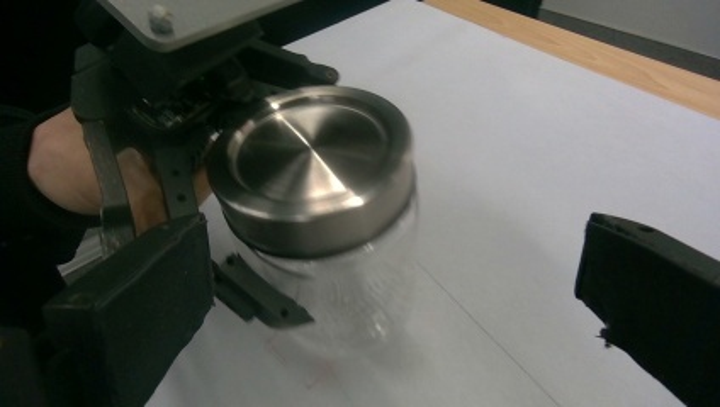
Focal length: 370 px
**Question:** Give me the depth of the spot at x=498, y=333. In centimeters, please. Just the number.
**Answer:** 23

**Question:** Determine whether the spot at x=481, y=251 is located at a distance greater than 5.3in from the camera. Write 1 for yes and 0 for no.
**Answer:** 1

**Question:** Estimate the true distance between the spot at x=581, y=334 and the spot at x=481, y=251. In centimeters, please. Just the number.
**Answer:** 8

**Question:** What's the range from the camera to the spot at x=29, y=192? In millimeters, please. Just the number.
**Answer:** 186

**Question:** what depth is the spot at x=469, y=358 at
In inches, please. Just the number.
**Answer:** 9

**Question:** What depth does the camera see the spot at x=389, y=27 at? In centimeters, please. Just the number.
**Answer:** 51

